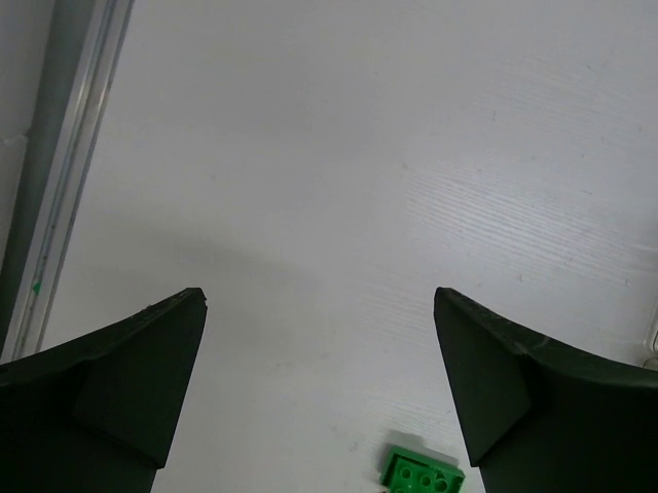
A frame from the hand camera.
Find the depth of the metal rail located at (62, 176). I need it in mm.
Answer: The metal rail located at (62, 176) is at a depth of 359 millimeters.
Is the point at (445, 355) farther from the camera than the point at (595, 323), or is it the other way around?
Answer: Ranking the point at (445, 355) and the point at (595, 323) by depth, the farther comes out as the point at (595, 323).
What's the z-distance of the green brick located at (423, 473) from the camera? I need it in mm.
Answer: As far as I can tell, the green brick located at (423, 473) is 324 millimeters from the camera.
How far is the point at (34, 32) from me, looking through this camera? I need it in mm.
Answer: From the viewpoint of this photo, the point at (34, 32) is 355 millimeters away.
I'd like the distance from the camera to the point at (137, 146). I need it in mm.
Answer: The point at (137, 146) lies at roughly 331 millimeters from the camera.
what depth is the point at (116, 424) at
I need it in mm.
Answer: The distance from the camera to the point at (116, 424) is 90 millimeters.
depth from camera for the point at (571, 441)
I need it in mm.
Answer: The point at (571, 441) is at a depth of 64 millimeters.
